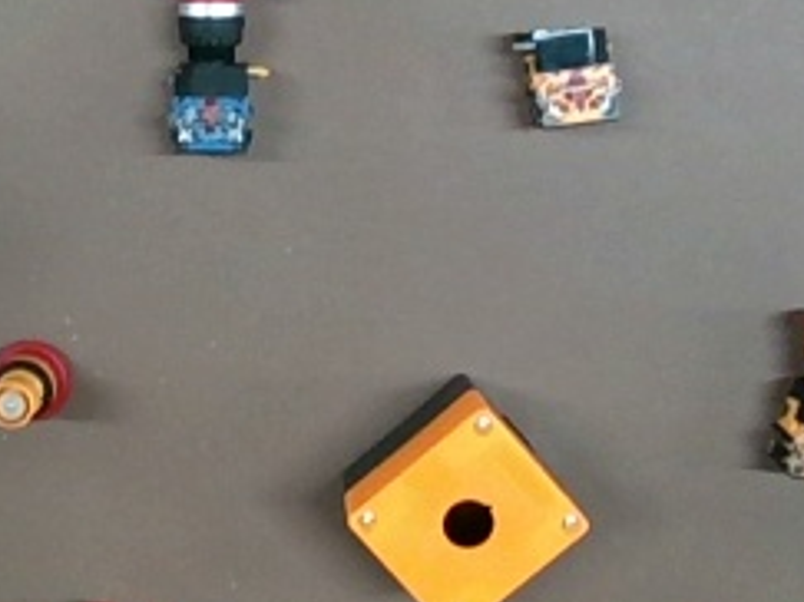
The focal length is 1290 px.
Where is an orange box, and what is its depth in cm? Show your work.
Pixel: (454, 501)
Edges: (393, 434), (525, 583)
Size in the image = sqrt((525 - 393)^2 + (583 - 434)^2) = 199 px
Real size: about 8.5 cm
Distance = focal length * real size / size in the image = 1290 * 8.5 / 199 = 55.1 cm
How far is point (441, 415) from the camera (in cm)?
57.1
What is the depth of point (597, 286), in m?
0.590
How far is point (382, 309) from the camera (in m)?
0.594
